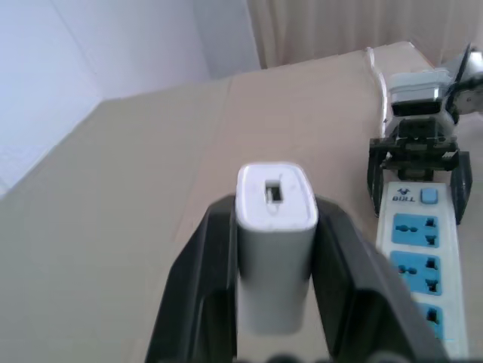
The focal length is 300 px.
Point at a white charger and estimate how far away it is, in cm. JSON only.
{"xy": [275, 241], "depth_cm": 7.6}
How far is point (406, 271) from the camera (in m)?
0.22
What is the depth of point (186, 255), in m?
0.07
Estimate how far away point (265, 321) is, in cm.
9.3
